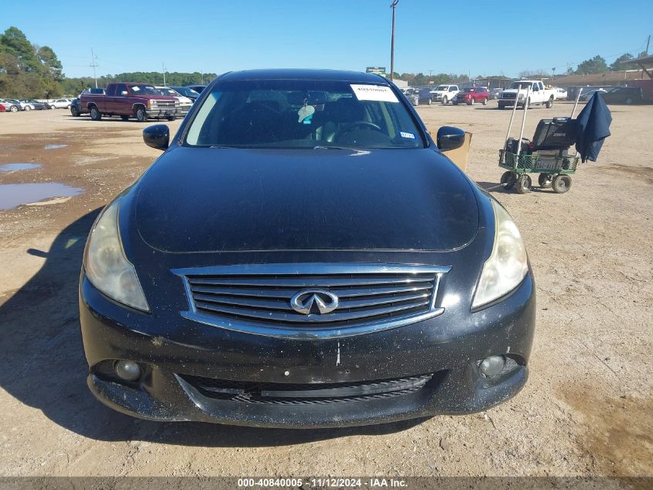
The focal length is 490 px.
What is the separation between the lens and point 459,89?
168 ft

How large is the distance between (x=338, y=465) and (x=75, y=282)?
272 cm

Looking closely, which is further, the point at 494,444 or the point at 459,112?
the point at 459,112

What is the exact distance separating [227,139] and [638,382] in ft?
8.87

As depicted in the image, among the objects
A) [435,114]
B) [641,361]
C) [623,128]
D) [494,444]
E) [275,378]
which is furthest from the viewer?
[435,114]

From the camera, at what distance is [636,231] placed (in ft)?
17.3

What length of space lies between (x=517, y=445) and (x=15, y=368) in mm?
2550

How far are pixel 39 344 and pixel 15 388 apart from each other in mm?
451

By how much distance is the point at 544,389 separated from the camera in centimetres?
250

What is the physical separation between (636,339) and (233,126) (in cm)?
285

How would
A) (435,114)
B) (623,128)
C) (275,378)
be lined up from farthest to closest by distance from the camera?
1. (435,114)
2. (623,128)
3. (275,378)

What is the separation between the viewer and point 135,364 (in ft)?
6.10

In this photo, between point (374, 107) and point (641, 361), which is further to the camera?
point (374, 107)

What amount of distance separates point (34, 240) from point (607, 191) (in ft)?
25.2

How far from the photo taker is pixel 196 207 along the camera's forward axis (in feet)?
6.96

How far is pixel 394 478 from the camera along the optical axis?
192 centimetres

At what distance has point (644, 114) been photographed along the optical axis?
2669 centimetres

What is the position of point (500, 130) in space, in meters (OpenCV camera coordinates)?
(6.33, -4.16, 17.68)

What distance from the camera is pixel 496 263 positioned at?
77.5 inches

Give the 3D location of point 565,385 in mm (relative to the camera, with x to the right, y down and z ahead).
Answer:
(1245, 732, 2532)

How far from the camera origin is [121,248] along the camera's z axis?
6.38ft

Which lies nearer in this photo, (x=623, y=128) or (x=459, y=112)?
(x=623, y=128)

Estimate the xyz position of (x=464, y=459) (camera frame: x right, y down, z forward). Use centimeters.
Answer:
(57, 89, 202)
